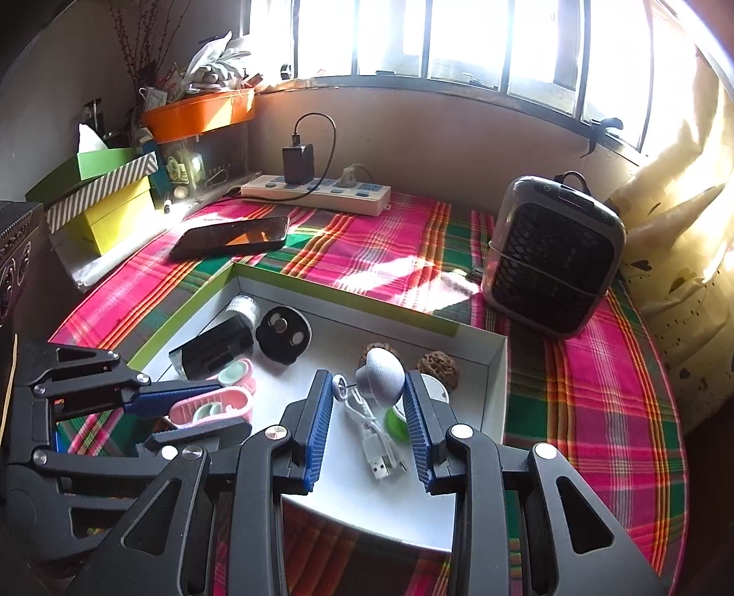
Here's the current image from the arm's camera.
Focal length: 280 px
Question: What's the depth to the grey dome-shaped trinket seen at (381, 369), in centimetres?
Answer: 10.9 centimetres

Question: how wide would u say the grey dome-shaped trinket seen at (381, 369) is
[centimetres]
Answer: 1.9 centimetres

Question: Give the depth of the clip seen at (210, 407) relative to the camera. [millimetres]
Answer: 129 millimetres

